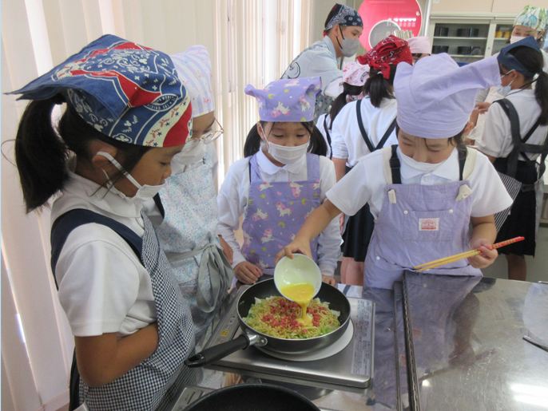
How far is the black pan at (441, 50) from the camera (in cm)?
645.7
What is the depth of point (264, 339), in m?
0.762
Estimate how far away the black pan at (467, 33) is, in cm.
620.3
